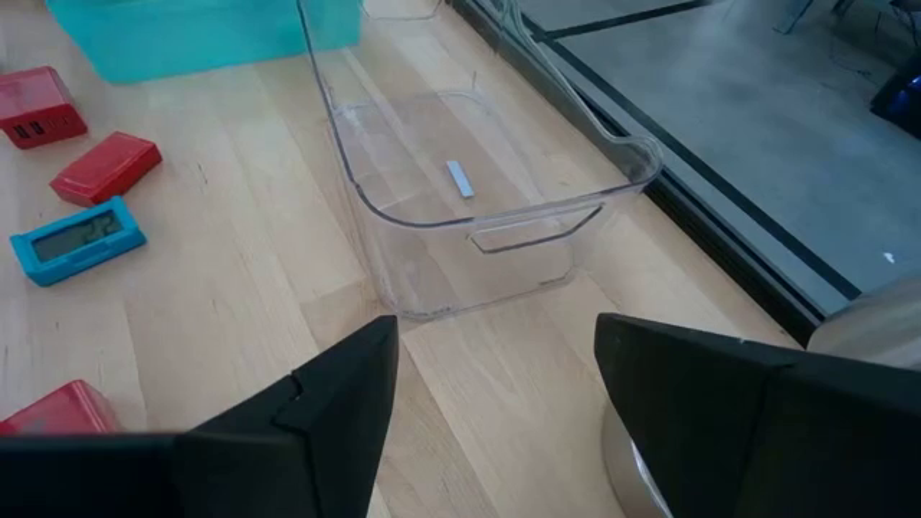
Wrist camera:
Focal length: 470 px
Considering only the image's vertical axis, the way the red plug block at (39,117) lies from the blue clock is up.
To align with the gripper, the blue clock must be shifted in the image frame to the right.
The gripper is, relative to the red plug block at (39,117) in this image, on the right.
